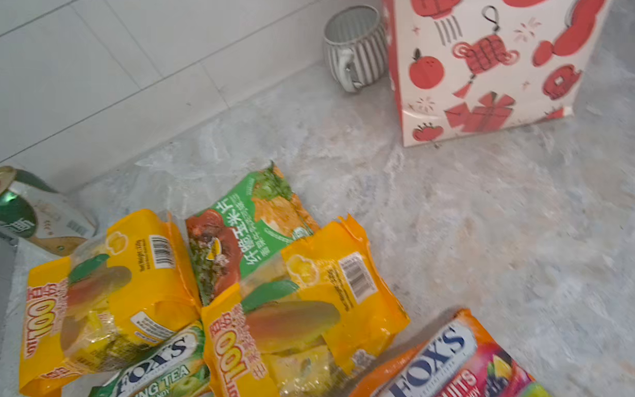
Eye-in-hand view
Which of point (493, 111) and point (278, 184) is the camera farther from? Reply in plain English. Probably point (278, 184).
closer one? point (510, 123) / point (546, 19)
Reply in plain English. That would be point (546, 19).
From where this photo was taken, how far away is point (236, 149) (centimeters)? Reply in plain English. The camera is 55.4 cm from point (236, 149).
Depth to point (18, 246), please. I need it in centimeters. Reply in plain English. Estimated at 59.9 cm.
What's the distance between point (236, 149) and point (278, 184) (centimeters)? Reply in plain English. Around 14.1 cm, point to point.
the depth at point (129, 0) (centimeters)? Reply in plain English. 52.4 cm or so.
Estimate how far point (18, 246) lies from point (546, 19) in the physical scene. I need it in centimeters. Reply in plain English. About 74.9 cm, straight-line.
